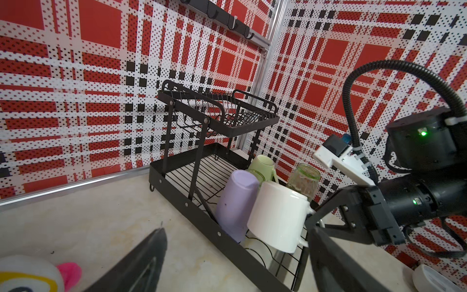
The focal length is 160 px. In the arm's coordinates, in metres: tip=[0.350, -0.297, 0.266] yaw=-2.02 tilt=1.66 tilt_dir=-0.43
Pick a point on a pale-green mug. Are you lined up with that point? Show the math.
Pale-green mug: at (263, 163)
Spot straight below the gripper: below the picture
Offset right in the picture ≈ 0.111 m
Offset up in the picture ≈ 0.353 m
Picture right, in the arm's axes = (cos(yaw), sin(yaw)) = (cos(-2.02), sin(-2.02)) = (-0.434, -0.901)
Picture up, in the arm's axes = (-sin(yaw), cos(yaw)) = (0.901, -0.434)
Move = offset right * picture right + offset up * picture up = 0.111 * (-0.434, -0.901) + 0.353 * (0.901, -0.434) = (0.270, -0.253) m
Target = tip + move = (0.350, -0.297) + (0.270, -0.253) = (0.620, -0.550) m
Length of the move = sqrt(0.270^2 + (-0.253)^2) = 0.370 m
Lined up (within 0.02 m)? 0.370 >= 0.02, so no
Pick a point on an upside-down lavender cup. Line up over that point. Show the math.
Upside-down lavender cup: at (234, 202)
Spot straight below the gripper: below the picture
Offset right in the picture ≈ 0.030 m
Offset up in the picture ≈ 0.185 m
Picture right, in the arm's axes = (cos(yaw), sin(yaw)) = (cos(-2.02), sin(-2.02)) = (-0.434, -0.901)
Picture up, in the arm's axes = (-sin(yaw), cos(yaw)) = (0.901, -0.434)
Move = offset right * picture right + offset up * picture up = 0.030 * (-0.434, -0.901) + 0.185 * (0.901, -0.434) = (0.154, -0.107) m
Target = tip + move = (0.350, -0.297) + (0.154, -0.107) = (0.504, -0.404) m
Length of the move = sqrt(0.154^2 + (-0.107)^2) = 0.188 m
Already lined up (within 0.02 m)? 0.188 >= 0.02, so no
